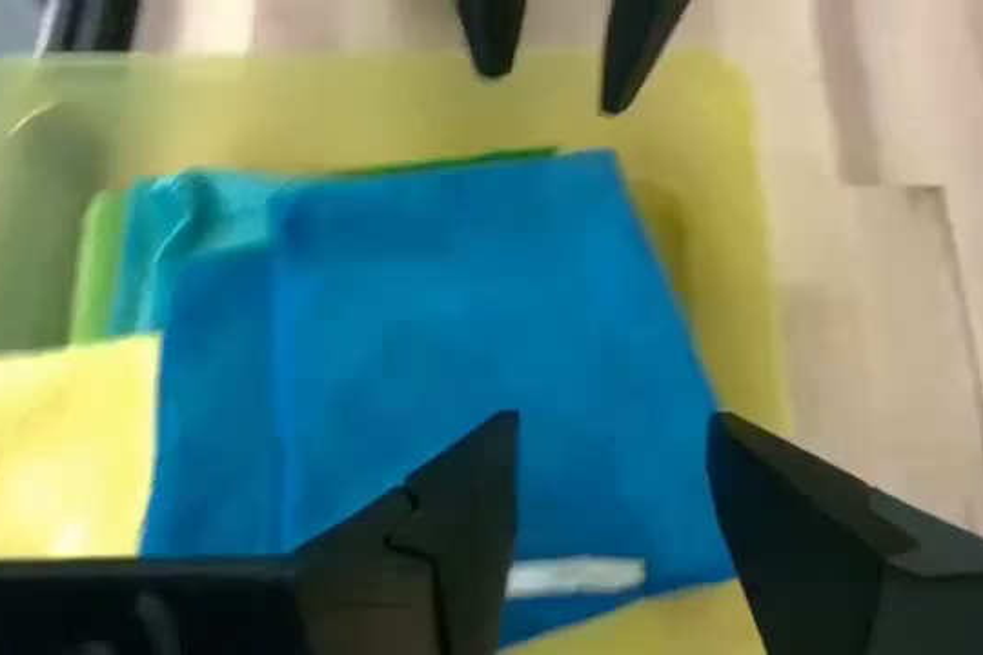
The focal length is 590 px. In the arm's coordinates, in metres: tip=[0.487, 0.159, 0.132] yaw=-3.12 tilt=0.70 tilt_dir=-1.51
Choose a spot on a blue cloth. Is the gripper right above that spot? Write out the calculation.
Blue cloth: at (470, 302)
Going straight down, the gripper lands at: (606, 474)
Gap right in the image ≈ -0.041 m
Gap up in the image ≈ 0.051 m
Image right, in the arm's axes = (cos(yaw), sin(yaw)) = (cos(-3.12), sin(-3.12)) = (-1.000, -0.022)
Image up, in the arm's axes = (-sin(yaw), cos(yaw)) = (0.022, -1.000)
Move = gap right * image right + gap up * image up = -0.041 * (-1.000, -0.022) + 0.051 * (0.022, -1.000) = (0.042, -0.050) m
New position = tip + move = (0.487, 0.159) + (0.042, -0.050) = (0.529, 0.109) m
Distance to move = sqrt(0.042^2 + (-0.050)^2) = 0.065 m
Lined up (within 0.02 m)? 0.065 >= 0.02, so no
